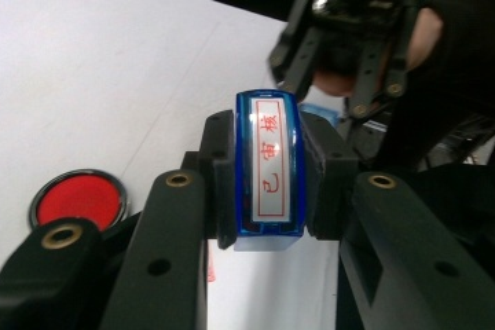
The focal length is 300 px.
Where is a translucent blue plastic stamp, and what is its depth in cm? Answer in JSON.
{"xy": [270, 202], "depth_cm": 9.7}
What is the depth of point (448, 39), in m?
0.221
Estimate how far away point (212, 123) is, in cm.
10.7
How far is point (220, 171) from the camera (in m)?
0.084
